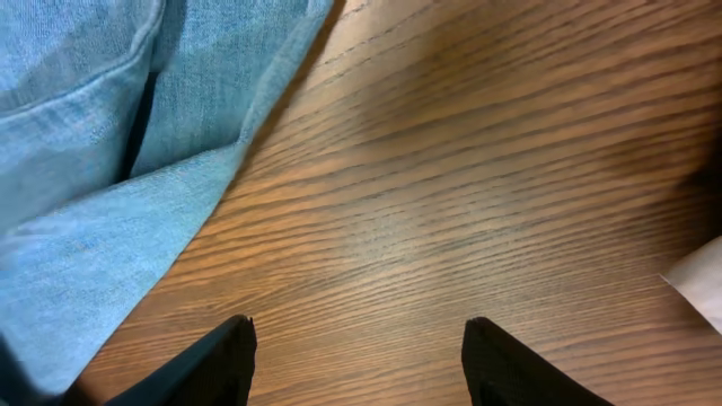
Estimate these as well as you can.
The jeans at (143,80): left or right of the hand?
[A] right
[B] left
[B]

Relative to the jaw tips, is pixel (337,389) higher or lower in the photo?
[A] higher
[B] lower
[B]

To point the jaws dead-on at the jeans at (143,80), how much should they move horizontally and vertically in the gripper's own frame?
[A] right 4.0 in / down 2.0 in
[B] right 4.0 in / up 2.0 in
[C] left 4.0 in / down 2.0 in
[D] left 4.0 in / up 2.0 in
[D]

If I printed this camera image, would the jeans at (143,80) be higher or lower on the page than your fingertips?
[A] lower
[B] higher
[B]

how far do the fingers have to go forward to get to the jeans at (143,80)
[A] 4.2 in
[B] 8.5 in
[A]

